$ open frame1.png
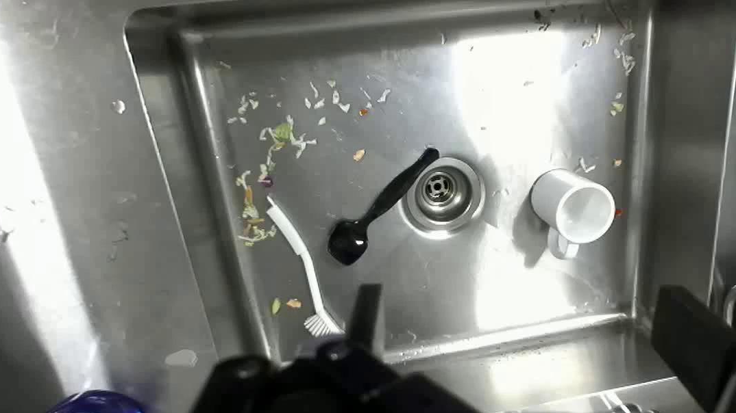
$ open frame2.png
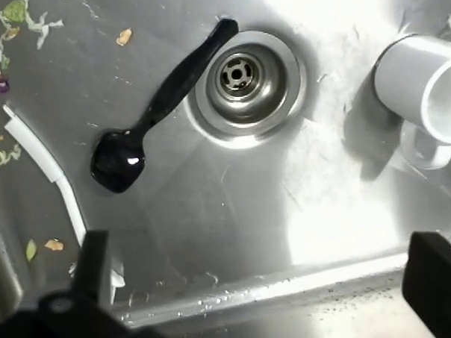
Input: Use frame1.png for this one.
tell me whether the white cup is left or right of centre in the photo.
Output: right
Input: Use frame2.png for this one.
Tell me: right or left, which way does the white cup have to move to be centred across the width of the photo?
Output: left
